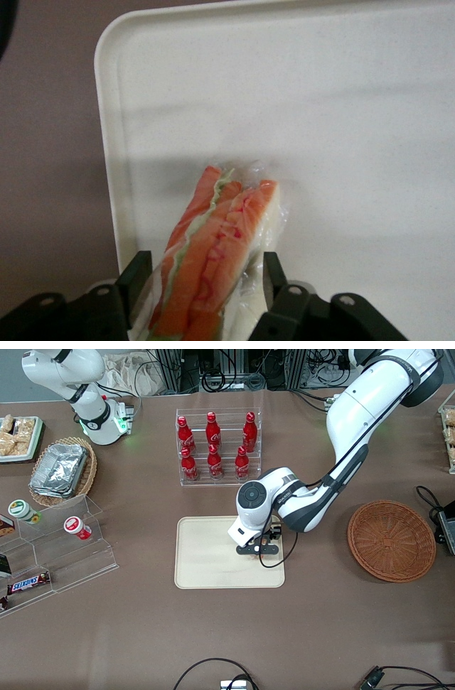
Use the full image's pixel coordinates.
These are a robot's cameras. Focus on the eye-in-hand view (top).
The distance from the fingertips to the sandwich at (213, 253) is 1.5 inches.
